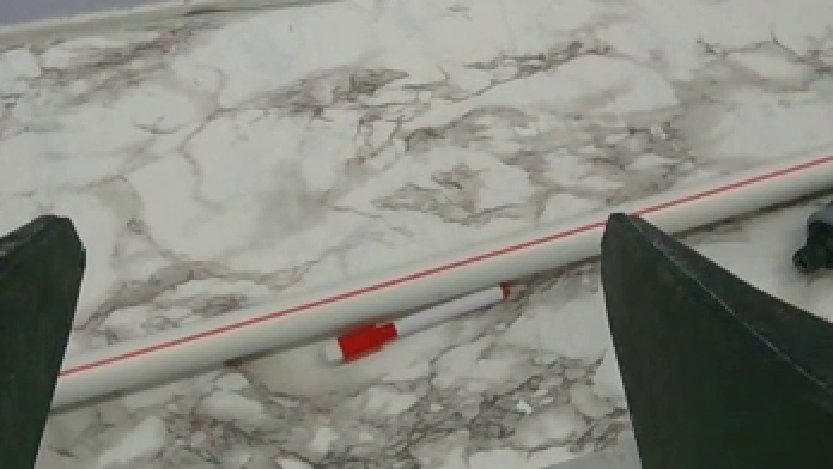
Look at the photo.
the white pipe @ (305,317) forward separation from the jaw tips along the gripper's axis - 17.4 cm.
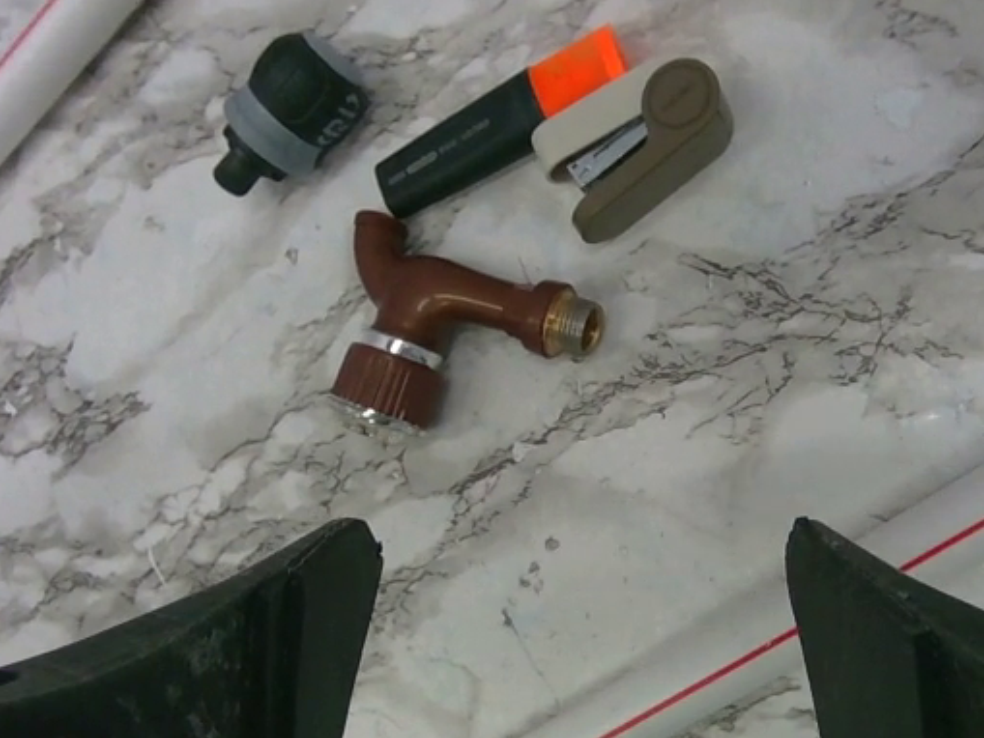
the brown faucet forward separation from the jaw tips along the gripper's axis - 10.9 cm.
